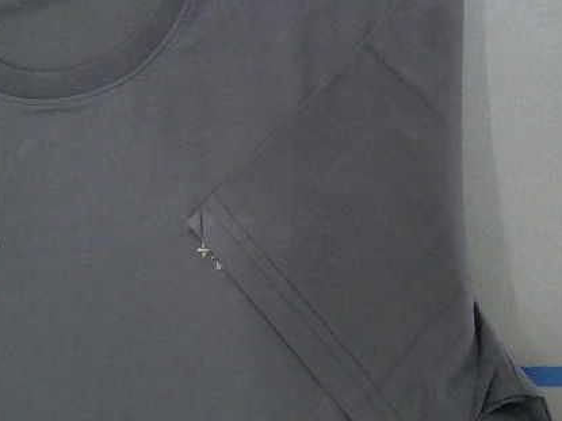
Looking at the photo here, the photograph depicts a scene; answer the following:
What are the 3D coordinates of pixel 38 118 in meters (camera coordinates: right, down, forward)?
(-0.145, -0.055, 0.383)

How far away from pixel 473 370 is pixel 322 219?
0.10 m

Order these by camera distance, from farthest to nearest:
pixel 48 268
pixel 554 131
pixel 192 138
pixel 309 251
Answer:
pixel 48 268
pixel 192 138
pixel 309 251
pixel 554 131

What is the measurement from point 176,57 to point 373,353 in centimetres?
19.5

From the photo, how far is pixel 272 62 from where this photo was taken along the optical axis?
339 mm

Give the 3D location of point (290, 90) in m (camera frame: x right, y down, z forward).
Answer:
(0.005, -0.064, 0.335)

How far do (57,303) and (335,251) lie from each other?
0.560 ft

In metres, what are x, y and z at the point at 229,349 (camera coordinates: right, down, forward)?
(-0.028, 0.076, 0.341)

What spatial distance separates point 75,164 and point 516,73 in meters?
0.25

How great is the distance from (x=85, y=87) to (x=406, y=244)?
0.21 m

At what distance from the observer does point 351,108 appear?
0.32 metres

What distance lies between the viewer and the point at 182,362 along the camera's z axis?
0.35 m

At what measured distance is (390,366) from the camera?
310 millimetres

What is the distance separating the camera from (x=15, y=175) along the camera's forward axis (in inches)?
15.22

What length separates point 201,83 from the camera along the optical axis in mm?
352

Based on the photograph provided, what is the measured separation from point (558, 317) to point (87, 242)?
0.849 feet

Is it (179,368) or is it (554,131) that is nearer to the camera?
(554,131)

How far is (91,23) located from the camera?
1.231ft

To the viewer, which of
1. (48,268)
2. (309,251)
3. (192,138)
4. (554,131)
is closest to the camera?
(554,131)

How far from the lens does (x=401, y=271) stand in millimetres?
310

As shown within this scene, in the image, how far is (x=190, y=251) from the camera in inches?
13.79

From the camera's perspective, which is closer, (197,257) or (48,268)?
(197,257)

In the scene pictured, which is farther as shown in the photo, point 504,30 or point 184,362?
point 184,362
